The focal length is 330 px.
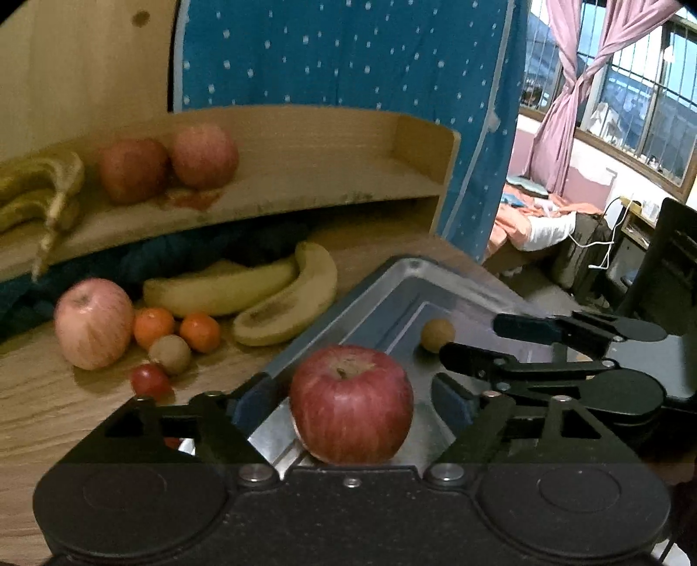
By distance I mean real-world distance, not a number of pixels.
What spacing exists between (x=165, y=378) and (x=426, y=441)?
0.169 m

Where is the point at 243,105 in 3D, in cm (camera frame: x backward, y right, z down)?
(-30.7, -12.2, -22.1)

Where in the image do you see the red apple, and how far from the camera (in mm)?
(351, 403), 144 mm

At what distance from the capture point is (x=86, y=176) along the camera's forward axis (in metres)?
0.211

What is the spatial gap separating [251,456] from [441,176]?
377 mm

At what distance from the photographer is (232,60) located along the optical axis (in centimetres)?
26.1

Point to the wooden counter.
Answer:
(52, 405)

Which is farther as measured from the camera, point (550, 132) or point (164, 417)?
point (550, 132)

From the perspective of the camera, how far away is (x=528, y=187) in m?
1.874

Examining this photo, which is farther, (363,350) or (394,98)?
(394,98)

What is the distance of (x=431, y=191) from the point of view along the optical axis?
0.366 meters

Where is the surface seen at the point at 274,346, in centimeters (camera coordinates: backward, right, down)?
(-23.1, -5.6, 3.4)

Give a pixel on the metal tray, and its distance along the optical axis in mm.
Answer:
(392,279), 303 mm

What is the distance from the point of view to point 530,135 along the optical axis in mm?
1978

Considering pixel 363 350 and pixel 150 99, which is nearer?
pixel 363 350

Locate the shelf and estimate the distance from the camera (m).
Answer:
(305, 192), 0.295 m

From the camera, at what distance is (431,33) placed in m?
0.313

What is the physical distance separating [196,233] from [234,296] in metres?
0.077

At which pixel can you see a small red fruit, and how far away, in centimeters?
[150,380], 16.9 centimeters

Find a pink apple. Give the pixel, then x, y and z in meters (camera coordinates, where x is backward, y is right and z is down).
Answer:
(94,323), at (-0.161, -0.164, 0.015)

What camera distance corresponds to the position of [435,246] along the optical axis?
0.384 m

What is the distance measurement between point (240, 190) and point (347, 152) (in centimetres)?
16.8

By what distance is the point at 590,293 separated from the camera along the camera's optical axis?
1.723 meters
